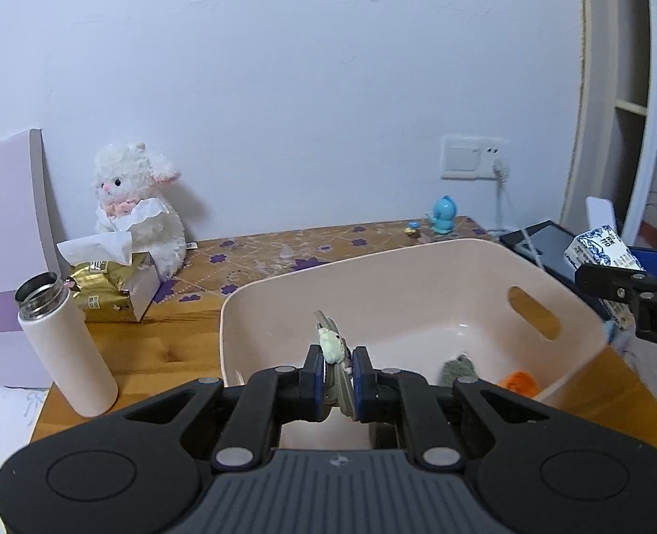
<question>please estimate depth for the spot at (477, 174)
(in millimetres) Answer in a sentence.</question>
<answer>The distance from the camera to the spot at (477, 174) comes out to 677 millimetres.</answer>
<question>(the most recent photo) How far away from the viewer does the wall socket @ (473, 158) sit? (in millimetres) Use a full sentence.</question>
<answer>In camera coordinates, the wall socket @ (473, 158) has a depth of 657 millimetres.</answer>
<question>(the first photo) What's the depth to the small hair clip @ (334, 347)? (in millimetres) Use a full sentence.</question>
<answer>The picture puts the small hair clip @ (334, 347) at a depth of 137 millimetres.</answer>
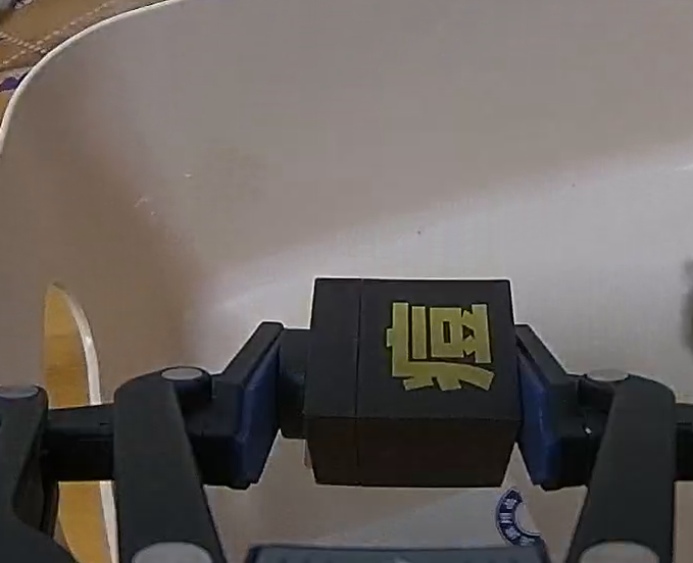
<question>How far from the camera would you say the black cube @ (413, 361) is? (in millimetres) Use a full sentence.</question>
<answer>In this image, the depth of the black cube @ (413, 361) is roughly 133 millimetres.</answer>
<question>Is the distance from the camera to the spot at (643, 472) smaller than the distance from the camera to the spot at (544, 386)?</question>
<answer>yes</answer>
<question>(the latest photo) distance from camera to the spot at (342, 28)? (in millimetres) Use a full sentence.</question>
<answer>The range from the camera to the spot at (342, 28) is 220 millimetres.</answer>
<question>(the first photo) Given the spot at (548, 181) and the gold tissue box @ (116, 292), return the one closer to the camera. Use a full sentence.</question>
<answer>Comparing the spot at (548, 181) and the gold tissue box @ (116, 292), the smaller distance from the camera belongs to the gold tissue box @ (116, 292).</answer>
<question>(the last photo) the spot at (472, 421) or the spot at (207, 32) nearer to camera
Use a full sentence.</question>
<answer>Of the spot at (472, 421) and the spot at (207, 32), nearest the camera position is the spot at (472, 421).</answer>
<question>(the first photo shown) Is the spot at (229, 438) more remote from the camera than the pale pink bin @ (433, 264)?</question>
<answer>no</answer>
